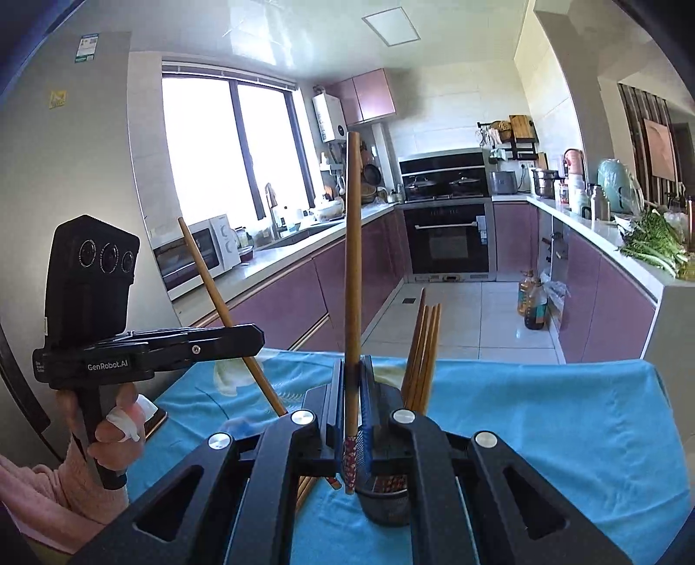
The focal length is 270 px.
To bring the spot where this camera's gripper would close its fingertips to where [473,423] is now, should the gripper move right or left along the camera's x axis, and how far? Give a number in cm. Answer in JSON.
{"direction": "right", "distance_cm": 15.7}

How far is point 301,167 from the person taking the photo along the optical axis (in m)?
2.270

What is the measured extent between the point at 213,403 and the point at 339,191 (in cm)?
233.4

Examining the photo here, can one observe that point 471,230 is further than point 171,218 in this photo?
Yes

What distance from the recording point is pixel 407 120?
2338mm

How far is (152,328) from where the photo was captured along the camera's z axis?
0.516 metres

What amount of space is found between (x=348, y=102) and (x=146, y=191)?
89.07 inches

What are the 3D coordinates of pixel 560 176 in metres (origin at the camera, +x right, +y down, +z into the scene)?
(1.464, -0.862, 1.254)

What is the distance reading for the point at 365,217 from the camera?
181.5 centimetres

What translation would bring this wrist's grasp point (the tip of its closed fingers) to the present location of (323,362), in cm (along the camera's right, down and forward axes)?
(-4.7, 7.4, 33.9)

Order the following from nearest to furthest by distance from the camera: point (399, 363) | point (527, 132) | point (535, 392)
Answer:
point (535, 392), point (399, 363), point (527, 132)

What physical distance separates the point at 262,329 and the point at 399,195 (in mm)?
2152

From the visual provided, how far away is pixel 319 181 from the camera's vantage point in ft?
7.540

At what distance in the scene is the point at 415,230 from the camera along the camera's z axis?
2.351 meters

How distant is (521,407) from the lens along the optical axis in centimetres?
27.9

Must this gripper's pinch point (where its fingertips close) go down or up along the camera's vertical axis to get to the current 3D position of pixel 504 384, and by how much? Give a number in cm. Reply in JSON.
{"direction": "down", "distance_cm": 8.2}

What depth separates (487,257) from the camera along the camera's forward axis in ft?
7.069

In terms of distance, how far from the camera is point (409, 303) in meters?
2.235

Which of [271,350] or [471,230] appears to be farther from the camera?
[471,230]

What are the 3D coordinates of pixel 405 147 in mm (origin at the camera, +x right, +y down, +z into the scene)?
(606, -1658, 2491)

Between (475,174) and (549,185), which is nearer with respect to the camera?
(549,185)

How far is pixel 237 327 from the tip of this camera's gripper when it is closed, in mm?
71

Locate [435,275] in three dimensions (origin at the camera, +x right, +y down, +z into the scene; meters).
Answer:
(0.828, -0.242, 2.466)

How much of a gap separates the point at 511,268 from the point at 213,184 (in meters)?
2.476

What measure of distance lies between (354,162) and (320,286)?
1238 millimetres

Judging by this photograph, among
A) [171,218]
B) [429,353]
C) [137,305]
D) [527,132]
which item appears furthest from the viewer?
[527,132]

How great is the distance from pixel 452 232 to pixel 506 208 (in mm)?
550
